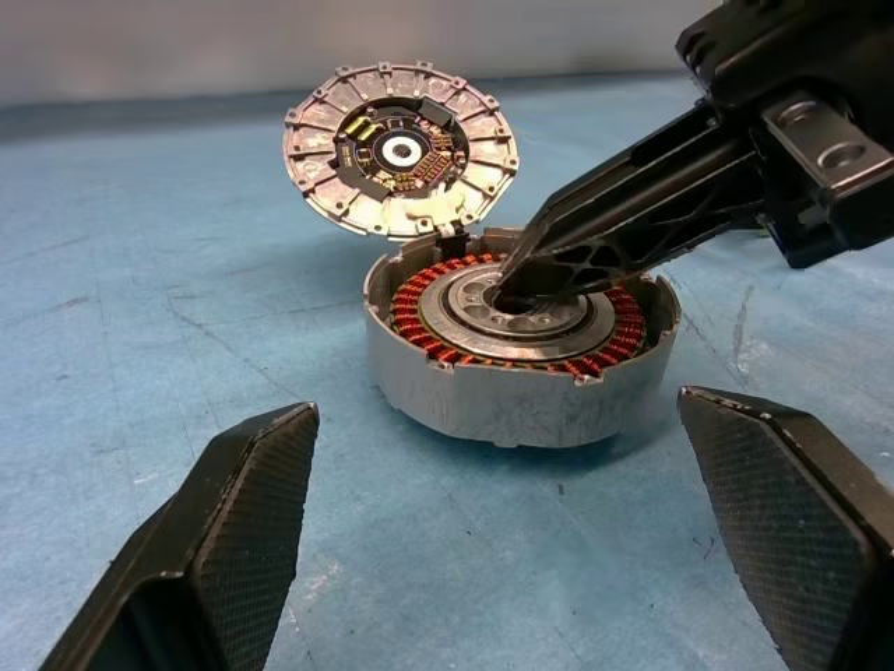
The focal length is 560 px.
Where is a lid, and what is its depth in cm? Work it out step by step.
Position in the image: (398, 153)
Opposite edges: (284, 155), (515, 147)
Span in pixels = √((515 - 284)² + (155 - 147)²) = 231 px
Real span ≈ 8.9 cm
Depth = focal length × real span / span in pixels = 560 × 8.9 / 231 = 21.6 cm
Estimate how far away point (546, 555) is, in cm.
13.2
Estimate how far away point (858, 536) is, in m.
0.060
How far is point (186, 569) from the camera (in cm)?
6.1
